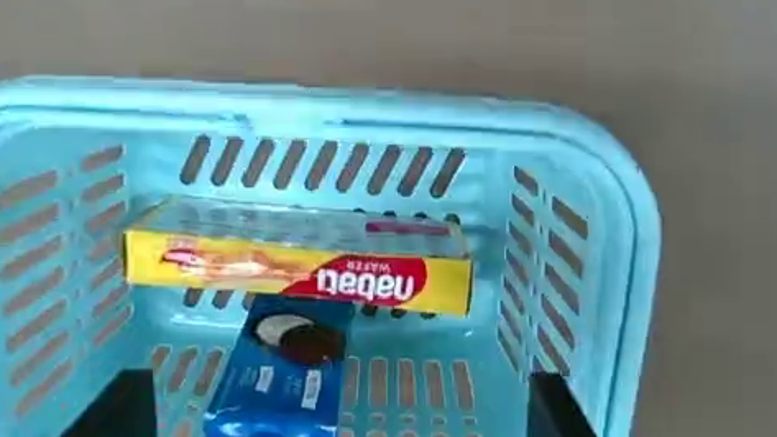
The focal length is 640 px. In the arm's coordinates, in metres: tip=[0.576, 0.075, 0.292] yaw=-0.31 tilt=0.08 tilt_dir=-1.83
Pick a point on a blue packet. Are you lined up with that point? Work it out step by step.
Blue packet: pixel (270, 413)
Spot straight below the gripper: (372, 159)
Offset right in the image ≈ -0.044 m
Offset up in the image ≈ -0.089 m
Image right, in the arm's axes = (cos(yaw), sin(yaw)) = (cos(-0.31), sin(-0.31)) = (0.952, -0.305)
Image up, in the arm's axes = (-sin(yaw), cos(yaw)) = (0.305, 0.952)
Move = offset right × image right + offset up × image up = -0.044 × (0.952, -0.305) + (-0.089) × (0.305, 0.952) = (-0.069, -0.071) m
Goal = tip + move = (0.576, 0.075) + (-0.069, -0.071) = (0.507, 0.004) m
Length of the move = √((-0.069)² + (-0.071)²) = 0.099 m
Lined up (within 0.02 m)? 0.099 ≥ 0.02, so no
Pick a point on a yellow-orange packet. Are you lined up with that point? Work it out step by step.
Yellow-orange packet: pixel (298, 260)
Spot straight below the gripper: (372, 159)
Offset right in the image ≈ -0.039 m
Offset up in the image ≈ -0.039 m
Image right, in the arm's axes = (cos(yaw), sin(yaw)) = (cos(-0.31), sin(-0.31)) = (0.952, -0.305)
Image up, in the arm's axes = (-sin(yaw), cos(yaw)) = (0.305, 0.952)
Move = offset right × image right + offset up × image up = -0.039 × (0.952, -0.305) + (-0.039) × (0.305, 0.952) = (-0.049, -0.025) m
Goal = tip + move = (0.576, 0.075) + (-0.049, -0.025) = (0.527, 0.050) m
Length of the move = √((-0.049)² + (-0.025)²) = 0.055 m
Lined up (within 0.02 m)? 0.055 ≥ 0.02, so no
